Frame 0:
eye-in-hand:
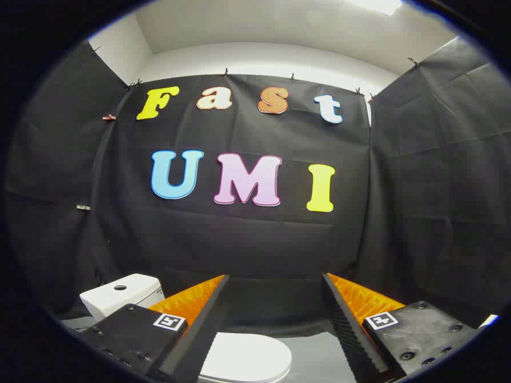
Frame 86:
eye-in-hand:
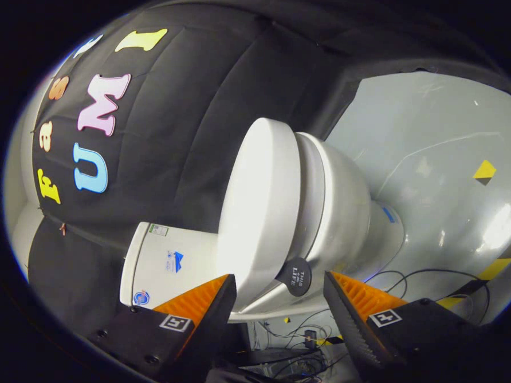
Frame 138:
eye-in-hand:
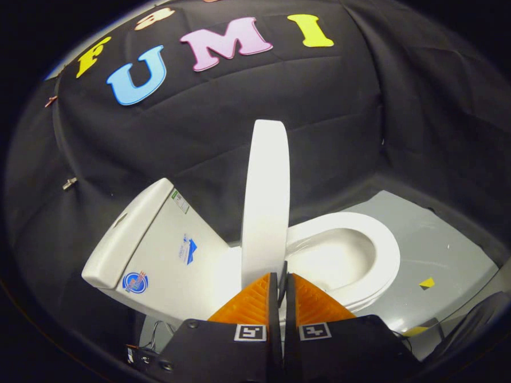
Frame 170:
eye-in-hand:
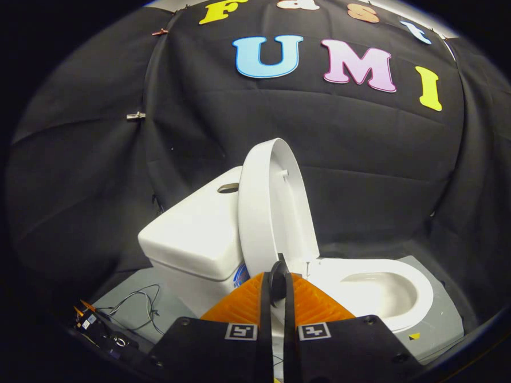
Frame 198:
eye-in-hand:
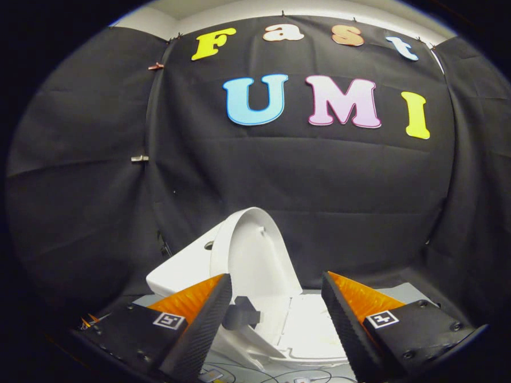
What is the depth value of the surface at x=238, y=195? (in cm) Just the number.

95.5

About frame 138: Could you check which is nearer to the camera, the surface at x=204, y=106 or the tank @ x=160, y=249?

tank @ x=160, y=249

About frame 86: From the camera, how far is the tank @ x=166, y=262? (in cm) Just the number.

49.5

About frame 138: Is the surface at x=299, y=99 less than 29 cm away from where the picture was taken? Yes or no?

no

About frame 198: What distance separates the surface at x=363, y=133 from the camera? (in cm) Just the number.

71.4

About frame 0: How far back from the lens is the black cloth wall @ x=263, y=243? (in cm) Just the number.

94.6

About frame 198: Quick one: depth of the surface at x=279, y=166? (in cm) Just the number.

86.3

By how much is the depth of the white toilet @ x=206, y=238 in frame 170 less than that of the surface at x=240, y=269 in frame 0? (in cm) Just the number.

74.2

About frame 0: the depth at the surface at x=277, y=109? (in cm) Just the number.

103.8

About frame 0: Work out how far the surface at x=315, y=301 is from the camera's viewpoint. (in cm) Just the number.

91.9

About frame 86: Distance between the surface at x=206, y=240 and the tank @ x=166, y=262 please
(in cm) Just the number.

18.6

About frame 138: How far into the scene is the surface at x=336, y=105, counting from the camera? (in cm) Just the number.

74.5

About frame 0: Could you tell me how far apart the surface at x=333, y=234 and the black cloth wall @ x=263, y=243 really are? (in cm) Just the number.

39.6

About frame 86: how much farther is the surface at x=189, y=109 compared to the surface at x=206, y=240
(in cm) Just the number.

9.7

